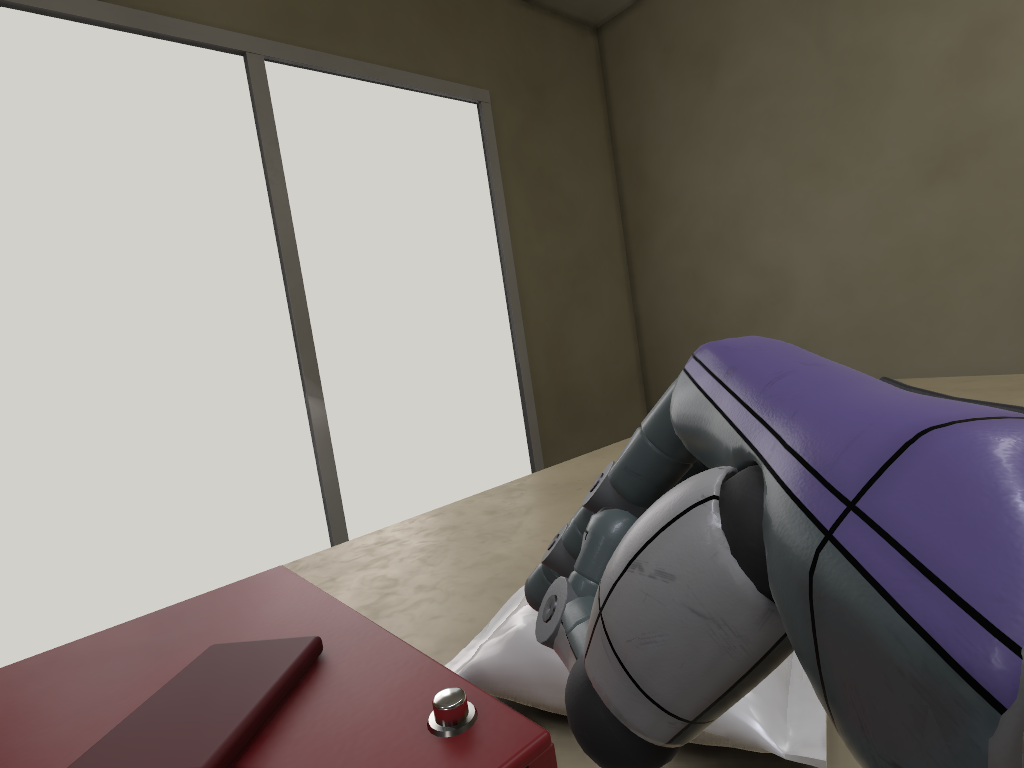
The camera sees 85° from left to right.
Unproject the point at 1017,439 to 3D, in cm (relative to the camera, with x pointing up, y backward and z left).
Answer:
(-0.6, -5.8, -5.3)

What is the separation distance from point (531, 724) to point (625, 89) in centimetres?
292.1

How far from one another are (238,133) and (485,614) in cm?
165.0

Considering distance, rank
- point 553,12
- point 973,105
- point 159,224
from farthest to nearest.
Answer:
point 553,12 → point 973,105 → point 159,224

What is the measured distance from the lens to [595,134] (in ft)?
8.833

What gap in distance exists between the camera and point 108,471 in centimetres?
139.7

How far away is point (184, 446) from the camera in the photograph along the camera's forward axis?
1.507 meters

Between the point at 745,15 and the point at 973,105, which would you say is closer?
the point at 973,105

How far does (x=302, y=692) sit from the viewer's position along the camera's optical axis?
0.301 m

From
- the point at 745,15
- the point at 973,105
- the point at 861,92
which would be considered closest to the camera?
the point at 973,105

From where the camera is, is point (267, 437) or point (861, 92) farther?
point (861, 92)

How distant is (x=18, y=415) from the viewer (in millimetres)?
1292

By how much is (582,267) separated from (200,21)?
165.3 centimetres

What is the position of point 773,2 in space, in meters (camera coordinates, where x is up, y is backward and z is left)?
(1.454, -2.123, -0.997)

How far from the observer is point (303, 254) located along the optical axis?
1738 mm

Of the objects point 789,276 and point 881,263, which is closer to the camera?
point 881,263

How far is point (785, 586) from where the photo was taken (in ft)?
0.228

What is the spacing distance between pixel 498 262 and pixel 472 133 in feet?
1.665

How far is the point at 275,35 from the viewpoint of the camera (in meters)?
1.720

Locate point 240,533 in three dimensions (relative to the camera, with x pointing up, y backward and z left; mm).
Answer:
(-427, -1589, 775)

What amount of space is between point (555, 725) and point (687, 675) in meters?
0.325

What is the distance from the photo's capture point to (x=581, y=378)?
2.560m

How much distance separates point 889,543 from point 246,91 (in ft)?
6.545
